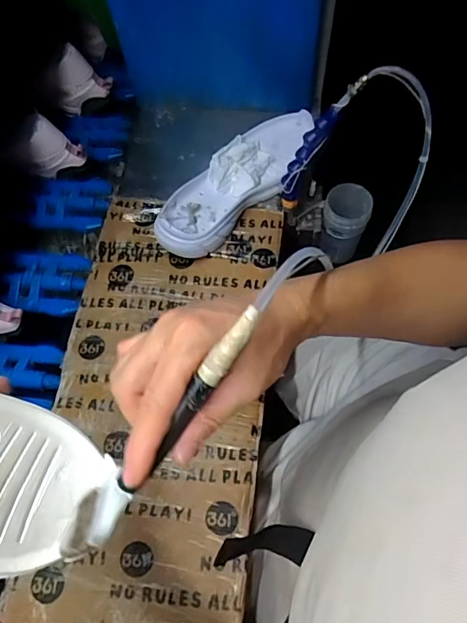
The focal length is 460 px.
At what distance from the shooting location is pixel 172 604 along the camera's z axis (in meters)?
0.45

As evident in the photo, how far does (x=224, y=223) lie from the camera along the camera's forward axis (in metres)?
0.62

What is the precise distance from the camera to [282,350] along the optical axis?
0.30m

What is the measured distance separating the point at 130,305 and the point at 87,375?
0.331 ft

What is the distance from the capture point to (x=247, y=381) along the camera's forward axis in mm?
280

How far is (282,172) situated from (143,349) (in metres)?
0.46

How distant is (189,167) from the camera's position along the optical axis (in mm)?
703

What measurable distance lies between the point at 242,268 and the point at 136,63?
0.37 metres

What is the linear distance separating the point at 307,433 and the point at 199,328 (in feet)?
1.19

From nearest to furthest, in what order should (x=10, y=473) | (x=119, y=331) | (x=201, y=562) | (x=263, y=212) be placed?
1. (x=10, y=473)
2. (x=201, y=562)
3. (x=119, y=331)
4. (x=263, y=212)

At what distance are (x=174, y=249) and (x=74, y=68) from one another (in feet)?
1.29

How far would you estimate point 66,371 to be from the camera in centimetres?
56.3

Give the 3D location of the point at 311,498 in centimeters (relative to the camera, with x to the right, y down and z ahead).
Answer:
(6.6, 15.8, 39.1)

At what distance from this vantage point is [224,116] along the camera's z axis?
2.418ft

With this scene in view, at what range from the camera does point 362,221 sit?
0.70 m

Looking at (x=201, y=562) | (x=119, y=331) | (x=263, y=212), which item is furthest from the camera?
(x=263, y=212)

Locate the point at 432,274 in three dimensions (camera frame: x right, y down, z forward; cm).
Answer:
(15.1, -2.8, 35.1)

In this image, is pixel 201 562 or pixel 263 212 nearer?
pixel 201 562

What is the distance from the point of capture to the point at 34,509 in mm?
273

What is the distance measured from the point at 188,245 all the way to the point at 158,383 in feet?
1.16

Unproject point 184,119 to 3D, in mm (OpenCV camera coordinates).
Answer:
(-78, -302, 730)

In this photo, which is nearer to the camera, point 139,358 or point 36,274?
point 139,358
